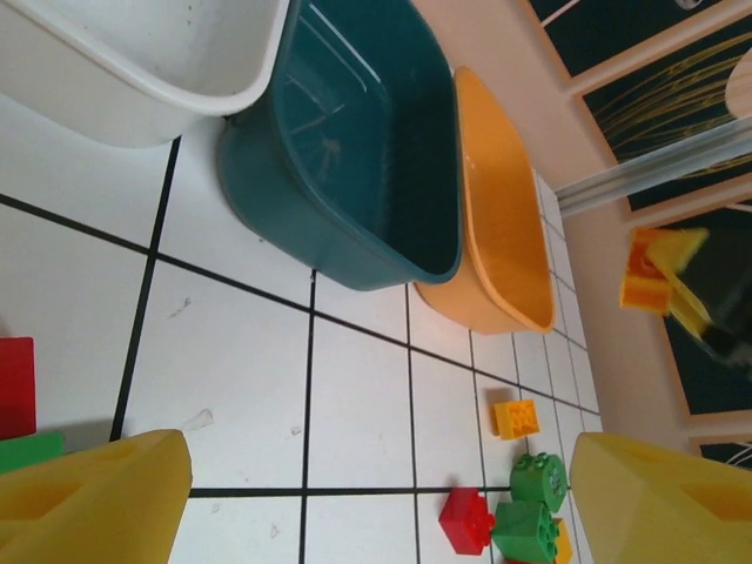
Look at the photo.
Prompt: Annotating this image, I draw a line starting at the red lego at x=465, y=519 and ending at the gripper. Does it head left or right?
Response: left

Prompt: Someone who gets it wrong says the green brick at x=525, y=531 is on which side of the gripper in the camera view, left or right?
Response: left

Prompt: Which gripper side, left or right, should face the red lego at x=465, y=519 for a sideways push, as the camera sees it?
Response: right

